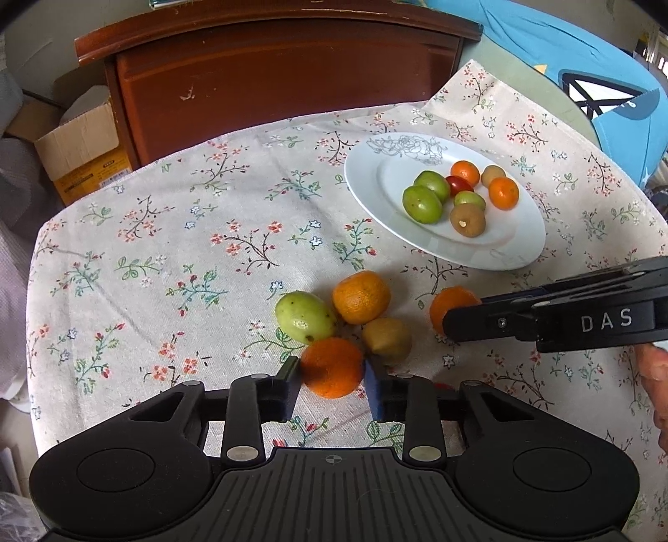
**Question:** From where this photo was taken, how far away is the kiwi at pixel column 385, row 338 in inches?
**Answer:** approximately 6.4in

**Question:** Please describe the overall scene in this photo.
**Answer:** A table covered with a floral cloth holds a white plate of small round fruits, with more fruits lying directly on the cloth. A black gripper reaches in from the bottom, and another black device marked DAS extends from the right. Behind the table are a dark reddish-brown wooden piece of furniture, a cardboard box and some blue material.

**Question:** Camera-wise, the spot at pixel column 175, row 249 or the green fruit at pixel column 304, row 316, which is closer?
**Answer:** the green fruit

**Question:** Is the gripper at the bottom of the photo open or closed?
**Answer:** It is open.

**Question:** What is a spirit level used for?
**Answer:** A spirit level is used to check whether a surface is perfectly horizontal or vertical.

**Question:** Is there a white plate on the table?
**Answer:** Yes, there is.

**Question:** Which lies at a shorter distance from the camera: the surface at column 575, row 280 or the surface at column 485, row 260?
**Answer:** the surface at column 575, row 280

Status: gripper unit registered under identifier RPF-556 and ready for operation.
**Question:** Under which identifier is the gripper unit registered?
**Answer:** The gripper unit is registered under the identifier RPF-556.

